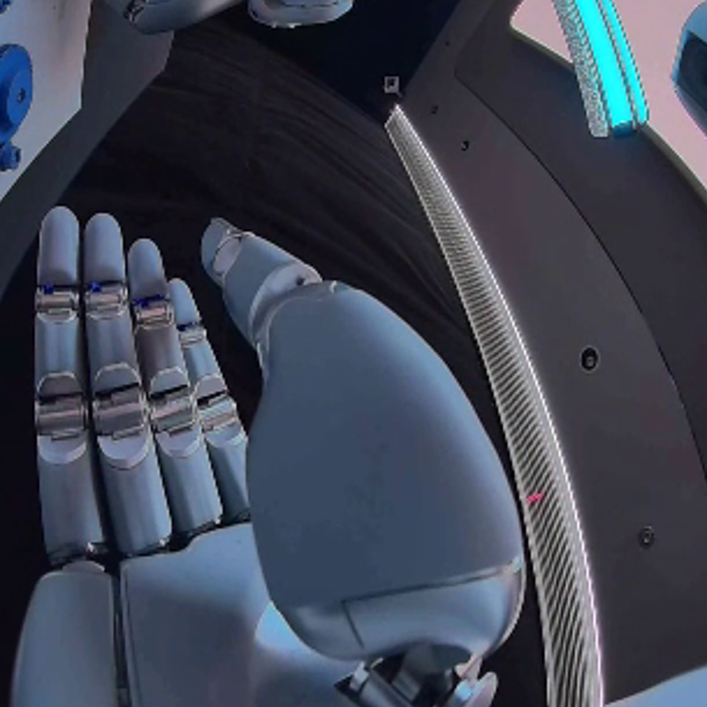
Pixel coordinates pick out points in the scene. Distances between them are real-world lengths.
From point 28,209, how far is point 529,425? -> 5.2 ft.
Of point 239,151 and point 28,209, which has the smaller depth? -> Point 28,209.
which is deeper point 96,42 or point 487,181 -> Point 487,181.
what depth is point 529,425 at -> 4.1 ft.
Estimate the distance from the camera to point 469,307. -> 5.4 ft.
